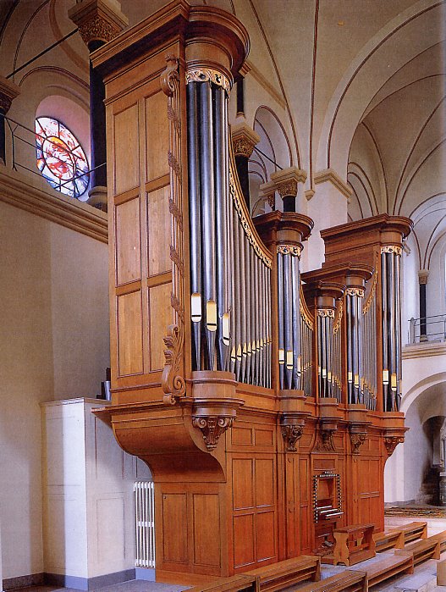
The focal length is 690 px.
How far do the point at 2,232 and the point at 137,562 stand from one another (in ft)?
12.0

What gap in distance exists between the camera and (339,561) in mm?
7789

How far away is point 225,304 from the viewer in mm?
6180

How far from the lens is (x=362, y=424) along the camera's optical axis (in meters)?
9.42

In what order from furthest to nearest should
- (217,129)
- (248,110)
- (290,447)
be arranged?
(248,110)
(290,447)
(217,129)

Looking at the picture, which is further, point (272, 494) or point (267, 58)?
point (267, 58)

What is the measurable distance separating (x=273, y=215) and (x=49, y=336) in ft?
9.21

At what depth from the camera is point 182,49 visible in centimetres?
640

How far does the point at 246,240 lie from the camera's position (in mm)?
7039

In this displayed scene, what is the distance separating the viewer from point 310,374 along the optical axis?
850 cm

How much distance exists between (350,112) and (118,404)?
10.7 metres

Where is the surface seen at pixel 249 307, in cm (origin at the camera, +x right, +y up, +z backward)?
(27, -11, -700)

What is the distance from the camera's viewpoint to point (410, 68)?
52.3 feet

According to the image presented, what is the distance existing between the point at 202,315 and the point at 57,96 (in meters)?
9.54

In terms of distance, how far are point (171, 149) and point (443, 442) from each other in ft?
48.9

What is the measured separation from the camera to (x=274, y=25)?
14.2m

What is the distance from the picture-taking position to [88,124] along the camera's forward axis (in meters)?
14.7

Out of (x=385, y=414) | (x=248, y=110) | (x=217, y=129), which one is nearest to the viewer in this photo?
(x=217, y=129)

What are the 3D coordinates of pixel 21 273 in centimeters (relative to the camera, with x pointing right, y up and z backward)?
(-213, 24, -733)

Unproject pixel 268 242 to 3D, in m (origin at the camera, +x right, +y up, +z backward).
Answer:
(0.51, 0.60, -7.80)

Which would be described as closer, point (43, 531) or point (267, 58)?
point (43, 531)

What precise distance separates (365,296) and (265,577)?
5.32m

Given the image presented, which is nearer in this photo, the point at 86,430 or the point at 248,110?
the point at 86,430
